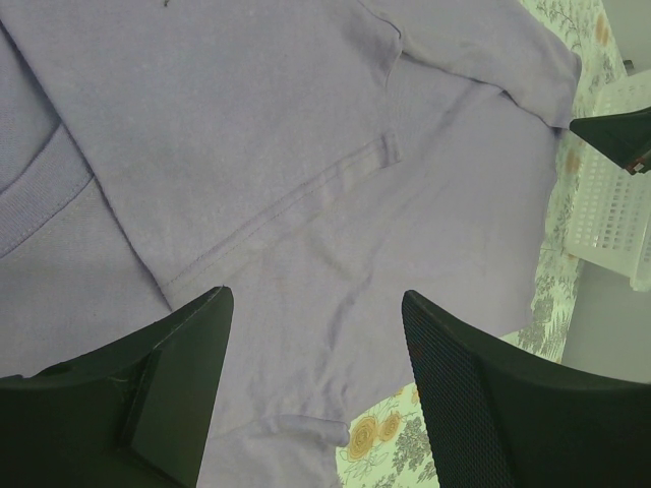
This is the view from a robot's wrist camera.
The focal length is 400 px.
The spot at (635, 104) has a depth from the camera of 0.59 m.
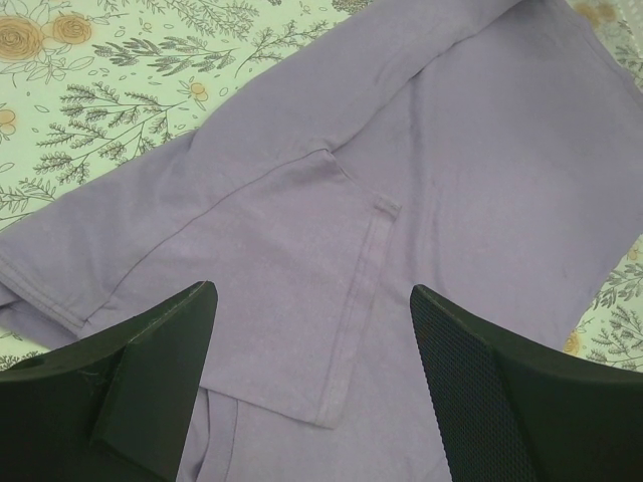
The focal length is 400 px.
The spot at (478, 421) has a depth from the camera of 0.09 m.
